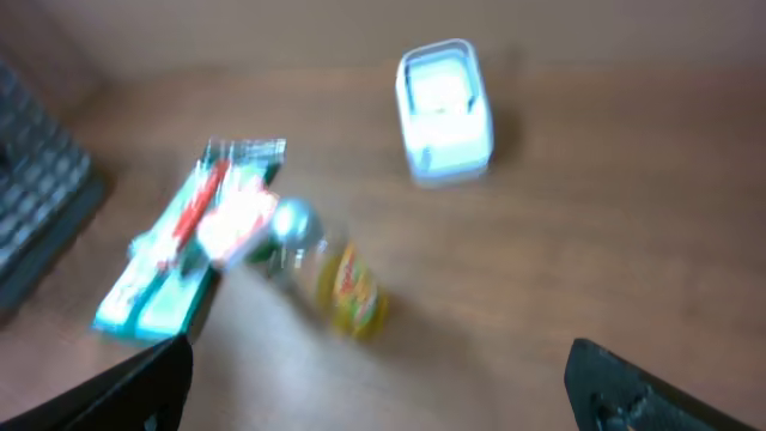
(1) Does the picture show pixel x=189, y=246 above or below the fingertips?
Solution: In the picture, pixel x=189, y=246 is above the fingertips.
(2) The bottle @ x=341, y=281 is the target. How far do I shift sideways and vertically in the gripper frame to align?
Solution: It's 2.9 cm left and 9.4 cm down.
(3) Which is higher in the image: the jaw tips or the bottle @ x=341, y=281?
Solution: The bottle @ x=341, y=281 is higher in the image.
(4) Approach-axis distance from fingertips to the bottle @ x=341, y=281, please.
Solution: About 16.9 cm, forward only.
